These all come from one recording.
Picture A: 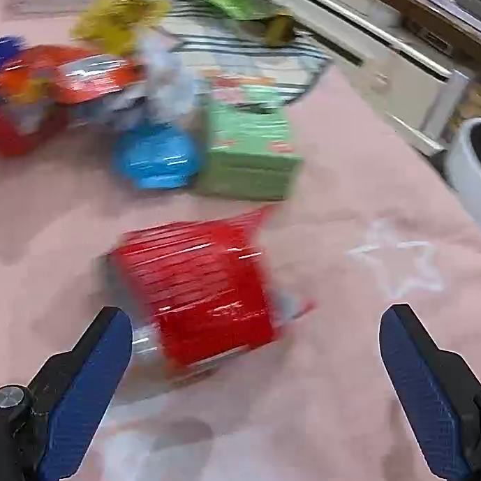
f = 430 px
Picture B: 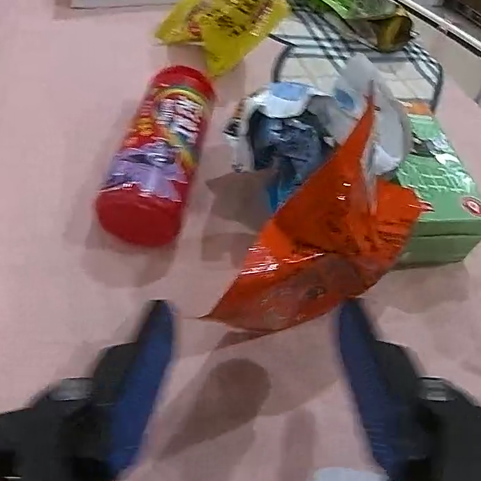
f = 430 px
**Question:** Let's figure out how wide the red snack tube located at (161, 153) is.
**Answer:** 3.2cm

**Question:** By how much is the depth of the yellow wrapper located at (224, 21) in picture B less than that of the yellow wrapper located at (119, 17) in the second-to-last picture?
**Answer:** 5.6cm

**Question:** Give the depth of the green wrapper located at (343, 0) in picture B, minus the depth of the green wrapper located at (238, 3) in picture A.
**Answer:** -6.5cm

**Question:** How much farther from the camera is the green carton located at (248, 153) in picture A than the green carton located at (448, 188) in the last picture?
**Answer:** 3.9cm

